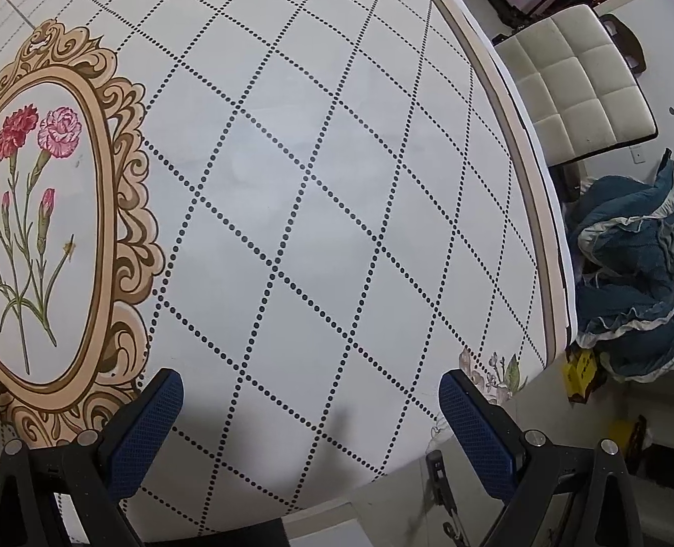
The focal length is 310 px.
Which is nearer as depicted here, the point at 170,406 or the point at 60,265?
the point at 170,406

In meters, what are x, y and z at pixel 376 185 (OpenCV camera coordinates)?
(0.026, -0.058, 0.195)

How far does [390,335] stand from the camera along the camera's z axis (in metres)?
0.194

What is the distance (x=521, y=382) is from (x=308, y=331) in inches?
8.47

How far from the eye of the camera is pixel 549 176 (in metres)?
0.270

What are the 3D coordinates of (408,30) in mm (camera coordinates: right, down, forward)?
(73, -228, 218)

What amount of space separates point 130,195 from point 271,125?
0.095 metres

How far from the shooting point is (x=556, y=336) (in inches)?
10.33

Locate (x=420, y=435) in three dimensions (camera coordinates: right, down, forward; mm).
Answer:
(64, 119, 201)

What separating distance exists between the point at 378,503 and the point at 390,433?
1095mm

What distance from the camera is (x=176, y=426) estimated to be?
147mm

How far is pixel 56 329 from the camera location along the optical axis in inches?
4.88

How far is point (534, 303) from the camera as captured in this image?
24.8 centimetres

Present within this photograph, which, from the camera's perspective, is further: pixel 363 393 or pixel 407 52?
pixel 407 52

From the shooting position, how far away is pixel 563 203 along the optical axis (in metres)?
1.301

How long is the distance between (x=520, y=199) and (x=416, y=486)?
3.969ft

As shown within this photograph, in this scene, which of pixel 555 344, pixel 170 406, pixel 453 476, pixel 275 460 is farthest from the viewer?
pixel 453 476

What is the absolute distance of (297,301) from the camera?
0.175m

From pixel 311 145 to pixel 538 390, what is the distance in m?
1.771

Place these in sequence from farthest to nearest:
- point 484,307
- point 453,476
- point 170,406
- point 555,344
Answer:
point 453,476, point 555,344, point 484,307, point 170,406

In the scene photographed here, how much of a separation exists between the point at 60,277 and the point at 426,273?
236 millimetres

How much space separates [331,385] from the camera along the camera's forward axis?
0.179 metres

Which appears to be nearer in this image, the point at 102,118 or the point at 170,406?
the point at 170,406
